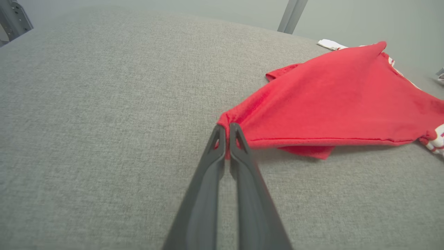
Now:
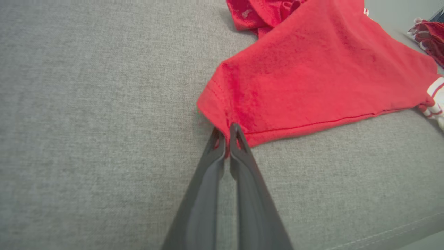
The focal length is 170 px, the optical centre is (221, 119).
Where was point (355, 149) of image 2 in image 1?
[404, 219]
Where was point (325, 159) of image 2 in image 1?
[379, 230]
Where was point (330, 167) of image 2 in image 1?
[384, 239]
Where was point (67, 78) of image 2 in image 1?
[169, 160]
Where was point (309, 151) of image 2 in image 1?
[365, 223]
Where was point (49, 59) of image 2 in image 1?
[154, 143]
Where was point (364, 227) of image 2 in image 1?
out of view
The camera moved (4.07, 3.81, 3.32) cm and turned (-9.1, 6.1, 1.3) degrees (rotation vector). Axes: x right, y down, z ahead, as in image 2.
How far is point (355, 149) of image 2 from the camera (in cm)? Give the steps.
Same point in image 1: (404, 219)
Lens distortion: too large to triangulate
Estimated depth ≈ 14.0 cm
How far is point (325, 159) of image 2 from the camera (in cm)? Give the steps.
Same point in image 1: (379, 230)
Lens distortion: too large to triangulate
Estimated depth ≈ 12.9 cm
